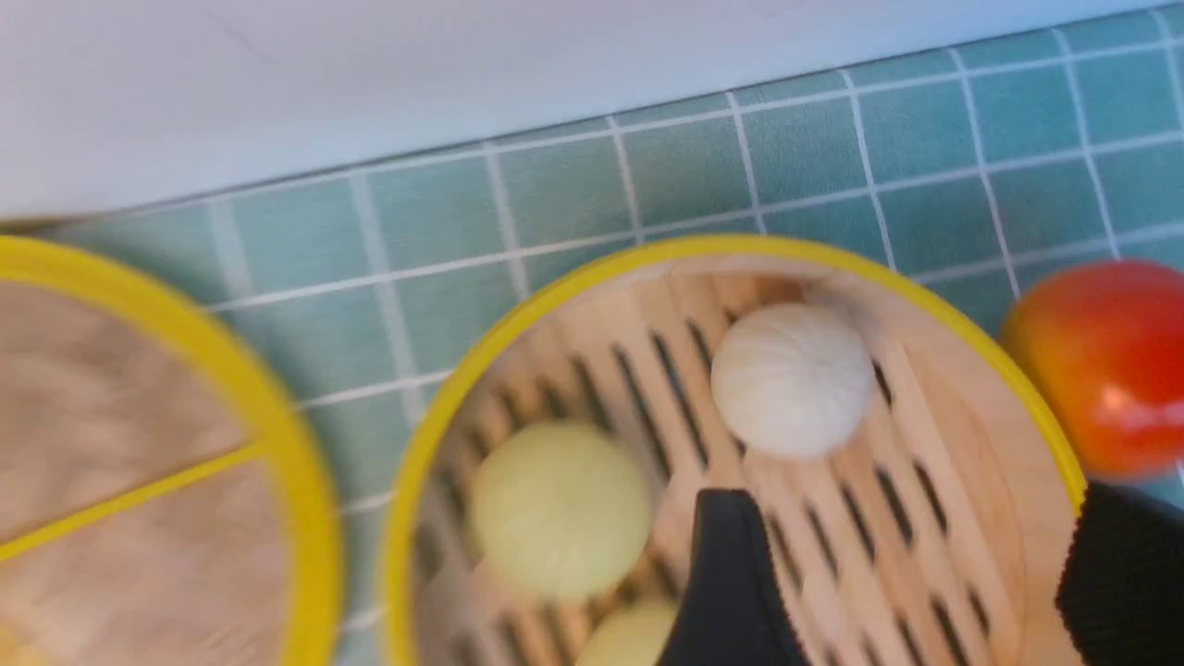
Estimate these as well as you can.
From this photo, how wide is the yellow-green bun at pixel (561, 511)? Roughly is fine.
I'd say 54mm.
Camera distance of the yellow-green bun at pixel (561, 511)? Roughly is fine.
Its depth is about 236mm.
Compute the norm of the vector from the yellow-green bun at pixel (561, 511) to the basket at pixel (918, 525). Roughly is fine.
Somewhere around 133mm.
